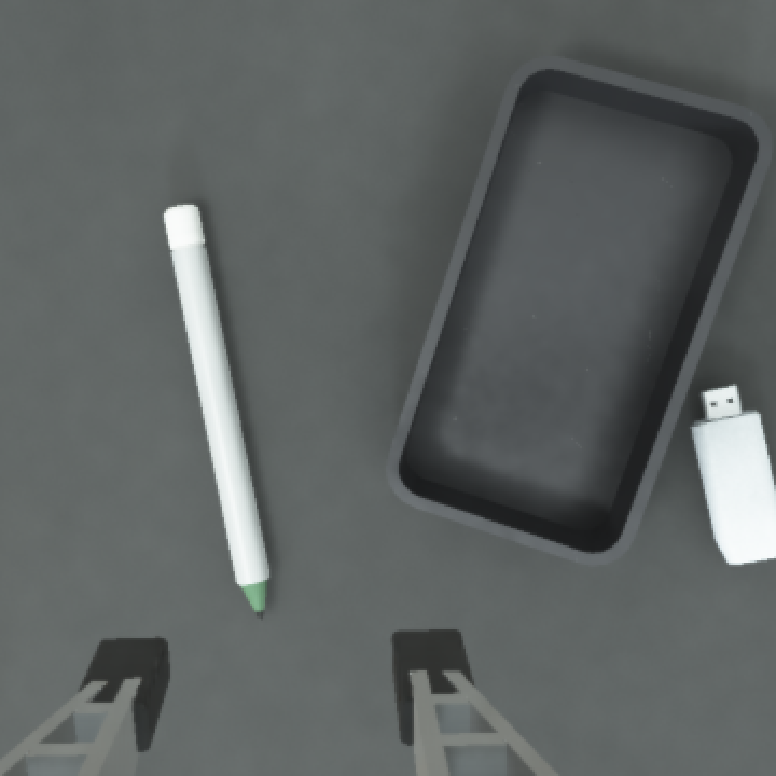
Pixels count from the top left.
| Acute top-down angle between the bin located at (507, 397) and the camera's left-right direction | 72° |
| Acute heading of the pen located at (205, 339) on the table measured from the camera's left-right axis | 79° |
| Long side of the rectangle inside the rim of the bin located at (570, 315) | 9.6cm |
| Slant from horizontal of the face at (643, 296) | 0° |
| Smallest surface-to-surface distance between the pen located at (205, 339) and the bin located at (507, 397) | 3.6cm |
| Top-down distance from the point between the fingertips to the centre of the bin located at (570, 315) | 6.8cm |
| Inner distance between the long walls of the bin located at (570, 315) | 5.0cm |
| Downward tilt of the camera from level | 82° |
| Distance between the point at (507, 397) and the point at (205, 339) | 7.4cm |
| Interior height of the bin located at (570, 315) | 2.2cm |
